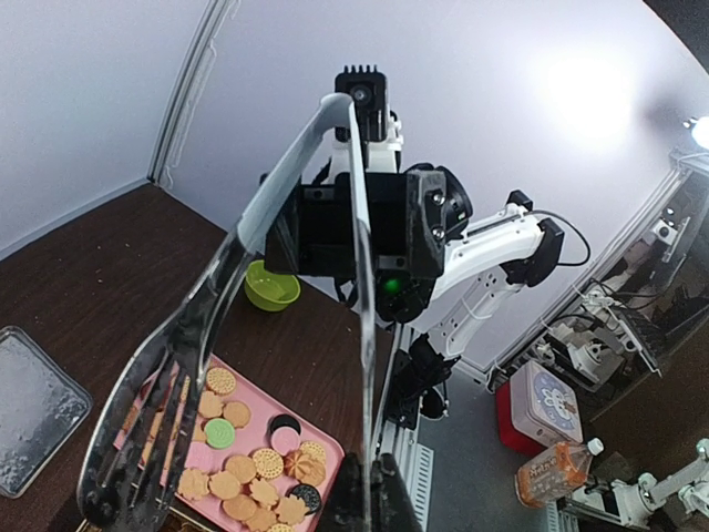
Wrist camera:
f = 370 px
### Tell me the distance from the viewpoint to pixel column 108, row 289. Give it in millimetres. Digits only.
525

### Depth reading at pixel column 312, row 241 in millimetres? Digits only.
244

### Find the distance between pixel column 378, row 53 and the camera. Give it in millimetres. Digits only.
641

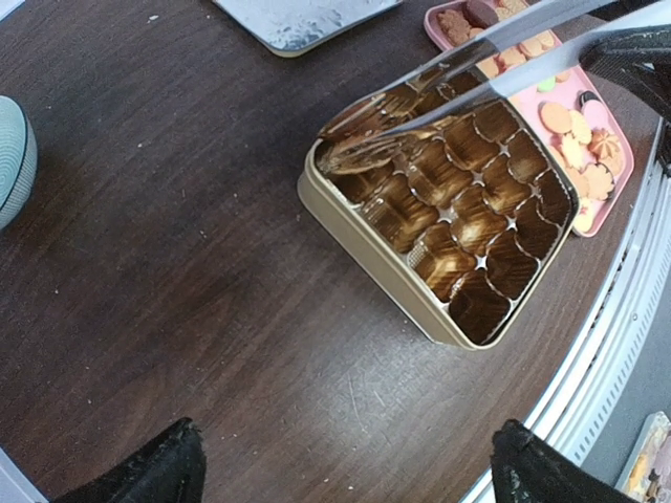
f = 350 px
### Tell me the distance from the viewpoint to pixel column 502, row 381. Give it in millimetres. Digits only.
286

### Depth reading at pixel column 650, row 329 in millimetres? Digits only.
357

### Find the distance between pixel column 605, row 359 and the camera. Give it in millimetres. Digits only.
325

